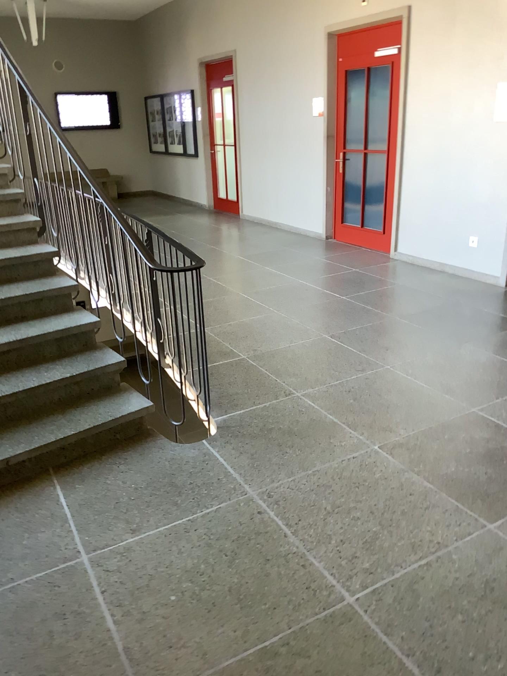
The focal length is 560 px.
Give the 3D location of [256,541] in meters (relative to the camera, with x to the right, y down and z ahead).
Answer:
(0.01, 0.81, 2.15)

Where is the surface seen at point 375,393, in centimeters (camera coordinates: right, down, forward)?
(71, 37, 326)

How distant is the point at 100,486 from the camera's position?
99.1 inches

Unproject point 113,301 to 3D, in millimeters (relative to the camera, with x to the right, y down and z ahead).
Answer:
(-769, -164, 3104)

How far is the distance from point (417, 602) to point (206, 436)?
1.35m

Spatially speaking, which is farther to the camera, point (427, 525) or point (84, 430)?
point (84, 430)

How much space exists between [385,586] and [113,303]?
78.0 inches

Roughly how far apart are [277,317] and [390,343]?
39.0 inches

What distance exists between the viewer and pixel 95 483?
2.54 meters

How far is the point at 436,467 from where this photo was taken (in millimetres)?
2562

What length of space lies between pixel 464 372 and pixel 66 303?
2.50 meters

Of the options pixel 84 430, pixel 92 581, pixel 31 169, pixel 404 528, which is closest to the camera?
pixel 92 581

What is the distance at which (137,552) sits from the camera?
212 centimetres

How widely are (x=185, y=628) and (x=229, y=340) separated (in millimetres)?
2487

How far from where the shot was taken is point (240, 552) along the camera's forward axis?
210 cm

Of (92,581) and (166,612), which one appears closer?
(166,612)

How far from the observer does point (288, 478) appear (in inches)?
99.7

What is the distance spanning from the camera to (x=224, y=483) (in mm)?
2518

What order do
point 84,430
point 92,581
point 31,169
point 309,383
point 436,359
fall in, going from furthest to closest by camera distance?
point 31,169, point 436,359, point 309,383, point 84,430, point 92,581

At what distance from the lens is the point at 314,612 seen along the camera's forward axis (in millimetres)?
1825

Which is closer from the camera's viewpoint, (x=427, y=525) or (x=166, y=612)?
(x=166, y=612)

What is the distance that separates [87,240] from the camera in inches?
128

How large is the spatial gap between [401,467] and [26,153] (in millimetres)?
3382
